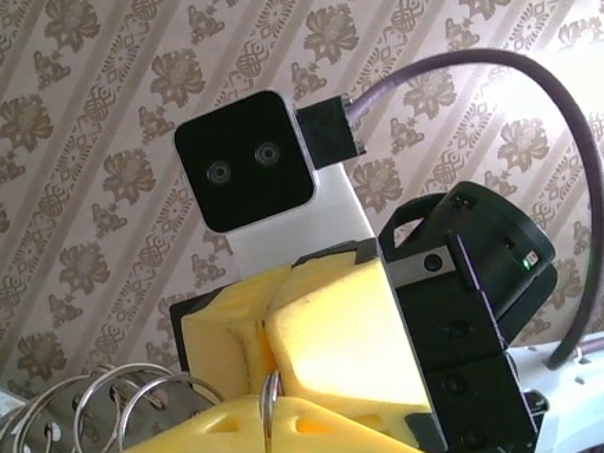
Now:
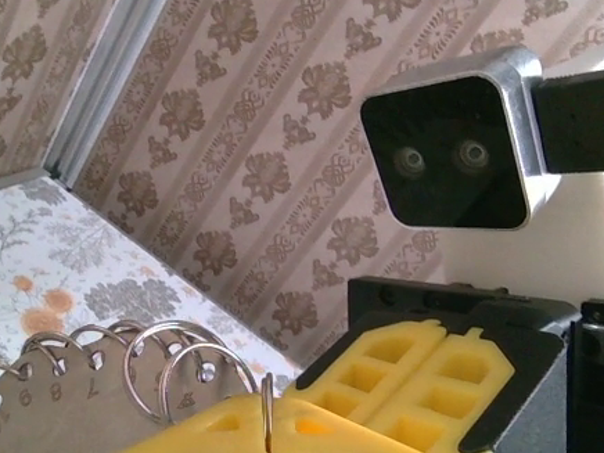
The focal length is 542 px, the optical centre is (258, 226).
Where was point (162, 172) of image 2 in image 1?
out of view
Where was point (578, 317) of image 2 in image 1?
moved
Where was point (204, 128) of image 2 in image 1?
[9, 229]
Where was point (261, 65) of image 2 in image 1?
[60, 160]
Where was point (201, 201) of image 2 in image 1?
[17, 305]
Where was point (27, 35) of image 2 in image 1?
out of view
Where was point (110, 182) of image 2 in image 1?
out of view
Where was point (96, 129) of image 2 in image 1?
out of view
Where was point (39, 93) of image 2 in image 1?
out of view
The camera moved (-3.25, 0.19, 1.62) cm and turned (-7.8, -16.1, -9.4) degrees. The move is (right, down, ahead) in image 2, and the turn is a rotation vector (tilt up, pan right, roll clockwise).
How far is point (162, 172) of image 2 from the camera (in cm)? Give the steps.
In image 1: out of view, so can't triangulate
Estimated depth ≈ 75.7 cm
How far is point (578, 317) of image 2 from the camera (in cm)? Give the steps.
In image 1: it moved, so can't triangulate
Estimated depth ≈ 13.0 cm
